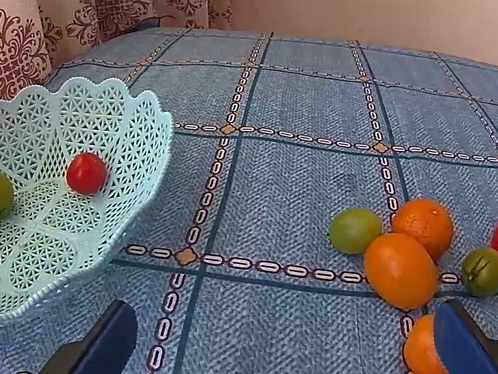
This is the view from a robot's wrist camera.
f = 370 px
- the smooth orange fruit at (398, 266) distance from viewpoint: 0.181 m
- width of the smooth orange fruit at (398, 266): 0.034 m
